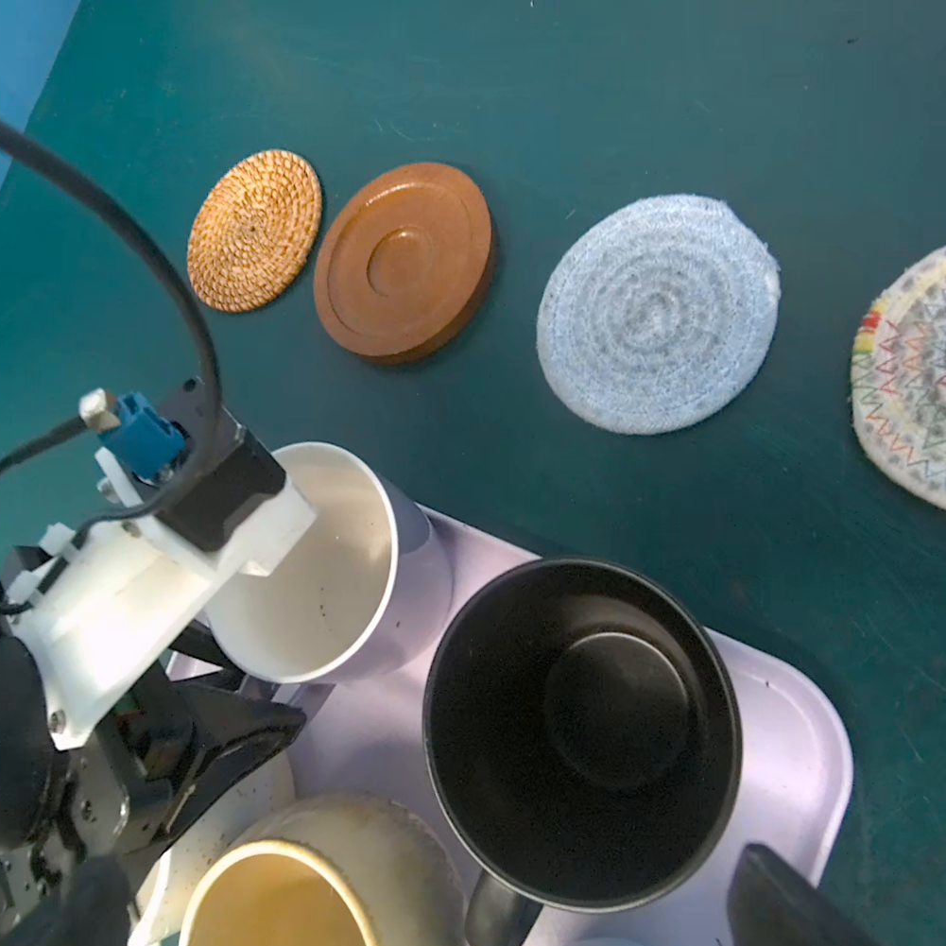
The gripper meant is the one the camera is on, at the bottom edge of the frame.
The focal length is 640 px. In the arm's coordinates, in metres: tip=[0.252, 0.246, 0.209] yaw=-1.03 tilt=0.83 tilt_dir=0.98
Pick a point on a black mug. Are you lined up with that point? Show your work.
Black mug: pixel (582, 726)
Spot straight below the gripper: (600, 773)
Offset right in the image: about -0.006 m
Offset up in the image: about 0.017 m
Image right, in the arm's axes = (cos(yaw), sin(yaw)) = (cos(-1.03), sin(-1.03)) = (0.515, -0.857)
Image up, in the arm's axes = (-sin(yaw), cos(yaw)) = (0.857, 0.515)
Move = offset right * image right + offset up * image up = -0.006 * (0.515, -0.857) + 0.017 * (0.857, 0.515) = (0.011, 0.014) m
Goal = tip + move = (0.252, 0.246) + (0.011, 0.014) = (0.263, 0.260) m
Length of the move = sqrt(0.011^2 + 0.014^2) = 0.018 m
Lined up (within 0.02 m)? 0.018 < 0.02, so yes
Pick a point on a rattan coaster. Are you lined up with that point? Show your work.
Rattan coaster: pixel (254, 230)
Spot straight below the gripper: (600, 773)
Offset right in the image: about -0.196 m
Offset up in the image: about 0.307 m
Image right, in the arm's axes = (cos(yaw), sin(yaw)) = (cos(-1.03), sin(-1.03)) = (0.515, -0.857)
Image up, in the arm's axes = (-sin(yaw), cos(yaw)) = (0.857, 0.515)
Move = offset right * image right + offset up * image up = -0.196 * (0.515, -0.857) + 0.307 * (0.857, 0.515) = (0.162, 0.326) m
Goal = tip + move = (0.252, 0.246) + (0.162, 0.326) = (0.414, 0.572) m
Length of the move = sqrt(0.162^2 + 0.326^2) = 0.364 m
Lined up (within 0.02 m)? 0.364 >= 0.02, so no
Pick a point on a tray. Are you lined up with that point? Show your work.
Tray: pixel (807, 748)
Spot straight below the gripper: (600, 773)
Offset right in the image: about 0.075 m
Offset up in the image: about 0.010 m
Image right, in the arm's axes = (cos(yaw), sin(yaw)) = (cos(-1.03), sin(-1.03)) = (0.515, -0.857)
Image up, in the arm's axes = (-sin(yaw), cos(yaw)) = (0.857, 0.515)
Move = offset right * image right + offset up * image up = 0.075 * (0.515, -0.857) + 0.010 * (0.857, 0.515) = (0.047, -0.059) m
Goal = tip + move = (0.252, 0.246) + (0.047, -0.059) = (0.299, 0.187) m
Length of the move = sqrt(0.047^2 + (-0.059)^2) = 0.075 m
Lined up (within 0.02 m)? 0.075 >= 0.02, so no
